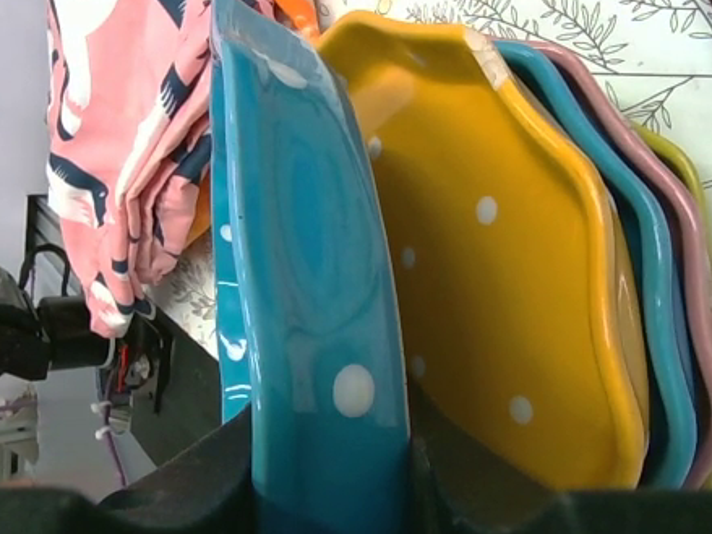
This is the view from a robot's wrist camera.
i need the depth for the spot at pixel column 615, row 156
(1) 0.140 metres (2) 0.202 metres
(1) 0.140 metres
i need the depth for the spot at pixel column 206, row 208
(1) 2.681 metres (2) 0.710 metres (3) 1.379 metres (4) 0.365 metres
(4) 0.365 metres
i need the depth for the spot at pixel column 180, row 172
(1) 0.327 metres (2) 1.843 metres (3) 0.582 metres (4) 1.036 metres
(1) 0.327 metres
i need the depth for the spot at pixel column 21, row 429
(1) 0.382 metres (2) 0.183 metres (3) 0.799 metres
(3) 0.799 metres
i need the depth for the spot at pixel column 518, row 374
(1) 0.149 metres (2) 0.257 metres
(1) 0.149 metres
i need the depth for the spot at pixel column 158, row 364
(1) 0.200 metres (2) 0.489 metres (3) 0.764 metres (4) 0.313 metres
(2) 0.489 metres
